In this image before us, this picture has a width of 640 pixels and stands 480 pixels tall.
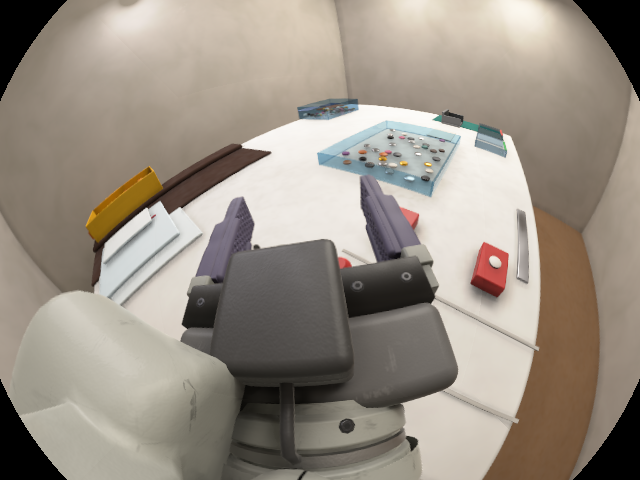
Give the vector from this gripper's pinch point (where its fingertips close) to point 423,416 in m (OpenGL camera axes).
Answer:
(0.138, -0.243, -0.013)

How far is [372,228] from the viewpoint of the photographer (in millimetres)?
129

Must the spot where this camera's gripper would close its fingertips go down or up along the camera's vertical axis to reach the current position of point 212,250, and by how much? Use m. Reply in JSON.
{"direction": "down", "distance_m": 0.035}

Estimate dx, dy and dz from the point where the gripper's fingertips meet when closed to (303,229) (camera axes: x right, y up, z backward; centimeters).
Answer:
(-2.2, -0.8, -28.4)

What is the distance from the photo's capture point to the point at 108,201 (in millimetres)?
655

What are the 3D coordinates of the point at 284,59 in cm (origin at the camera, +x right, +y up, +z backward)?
(-31.6, 160.6, -136.7)

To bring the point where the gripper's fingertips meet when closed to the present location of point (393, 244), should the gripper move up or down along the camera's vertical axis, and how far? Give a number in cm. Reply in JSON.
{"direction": "down", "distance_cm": 3.2}

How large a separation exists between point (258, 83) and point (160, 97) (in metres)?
0.800

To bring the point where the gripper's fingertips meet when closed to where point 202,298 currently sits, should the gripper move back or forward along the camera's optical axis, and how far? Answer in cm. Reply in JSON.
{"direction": "back", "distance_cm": 8.2}

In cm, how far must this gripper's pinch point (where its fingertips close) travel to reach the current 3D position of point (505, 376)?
34.9

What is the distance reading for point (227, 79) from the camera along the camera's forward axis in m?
1.138

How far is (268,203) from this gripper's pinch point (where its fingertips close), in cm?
40.3

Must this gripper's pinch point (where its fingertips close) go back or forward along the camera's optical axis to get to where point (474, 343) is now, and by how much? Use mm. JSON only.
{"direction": "forward", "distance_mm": 62}

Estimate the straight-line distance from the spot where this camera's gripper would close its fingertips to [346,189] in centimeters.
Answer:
39.5

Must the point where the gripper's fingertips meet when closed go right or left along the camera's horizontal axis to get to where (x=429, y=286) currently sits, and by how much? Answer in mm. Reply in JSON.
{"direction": "right", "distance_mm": 50}

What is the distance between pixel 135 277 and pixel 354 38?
274.1 cm

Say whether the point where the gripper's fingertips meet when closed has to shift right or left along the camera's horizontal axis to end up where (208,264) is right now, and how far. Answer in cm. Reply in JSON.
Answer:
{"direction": "left", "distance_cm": 4.6}

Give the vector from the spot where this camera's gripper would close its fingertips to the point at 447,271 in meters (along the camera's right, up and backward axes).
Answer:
(0.231, -0.084, -0.157)

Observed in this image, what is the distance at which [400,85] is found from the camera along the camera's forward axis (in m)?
1.680

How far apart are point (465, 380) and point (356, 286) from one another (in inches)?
10.69
